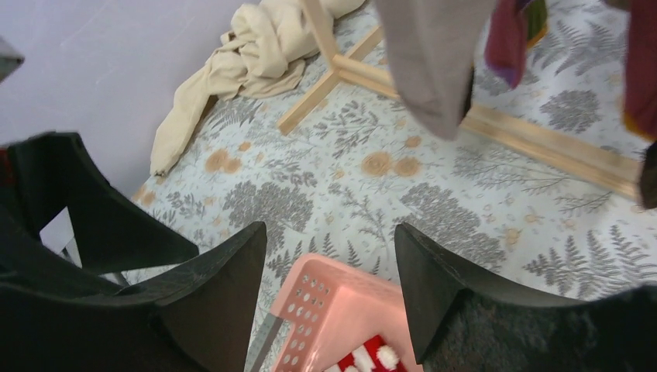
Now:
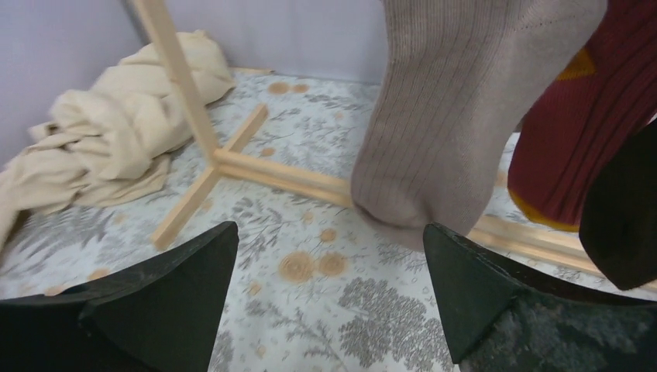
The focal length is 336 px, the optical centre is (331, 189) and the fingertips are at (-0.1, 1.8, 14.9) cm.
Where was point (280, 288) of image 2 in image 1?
[358, 178]
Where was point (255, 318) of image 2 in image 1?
[333, 195]
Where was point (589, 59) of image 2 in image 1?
out of view
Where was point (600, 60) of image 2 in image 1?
out of view
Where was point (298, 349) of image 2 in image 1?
[356, 225]
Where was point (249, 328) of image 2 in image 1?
[326, 202]
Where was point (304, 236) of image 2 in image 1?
[391, 139]
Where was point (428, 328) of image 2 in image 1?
[474, 240]
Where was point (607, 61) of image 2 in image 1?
out of view
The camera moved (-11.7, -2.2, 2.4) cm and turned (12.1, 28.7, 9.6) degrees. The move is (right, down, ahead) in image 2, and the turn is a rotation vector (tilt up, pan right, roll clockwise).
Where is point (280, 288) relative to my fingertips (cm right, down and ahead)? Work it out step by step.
In image 1: (358, 178)
Lens distortion: small
With the camera's turn undone = (358, 178) rotated by (-12.1, -28.7, -9.6) degrees = (184, 264)
Shift in x = 184 - 280 = -96 px
Pixels from centre = 184 - 331 = -147 px
Depth = (focal length * move right - pixels from centre * move ahead) / shift = (336 * (-11.7) - (-147) * 2.4) / (-96) = (-3931.2 - (-352.8)) / (-96) = -3578.4 / (-96) = 37.3 cm
Right of the camera = (x - centre x) * depth / focal length = (280 - 331) * 37.3 / 336 = -5.7 cm
Down from the camera = (y - centre y) * depth / focal length = (288 - 189) * 37.3 / 336 = 11.0 cm
Offset = (right, down, depth) - fingertips = (-5.7, 11.0, 37.3) - (-0.1, 1.8, 14.9) = (-5.6, 9.2, 22.4) cm
If I closed now, would that point be between the fingertips? no
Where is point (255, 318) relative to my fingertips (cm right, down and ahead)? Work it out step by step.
In image 1: (333, 195)
Lens distortion: small
With the camera's turn undone = (333, 195) rotated by (-12.1, -28.7, -9.6) degrees = (155, 290)
Shift in x = 155 - 255 = -100 px
Pixels from centre = 155 - 331 = -176 px
Depth = (focal length * move right - pixels from centre * move ahead) / shift = (336 * (-11.7) - (-176) * 2.4) / (-100) = (-3931.2 - (-422.4)) / (-100) = -3508.8 / (-100) = 35.1 cm
Right of the camera = (x - centre x) * depth / focal length = (255 - 331) * 35.1 / 336 = -7.9 cm
Down from the camera = (y - centre y) * depth / focal length = (318 - 189) * 35.1 / 336 = 13.5 cm
Offset = (right, down, depth) - fingertips = (-7.9, 13.5, 35.1) - (-0.1, 1.8, 14.9) = (-7.8, 11.7, 20.2) cm
If I closed now, would that point be between the fingertips? no
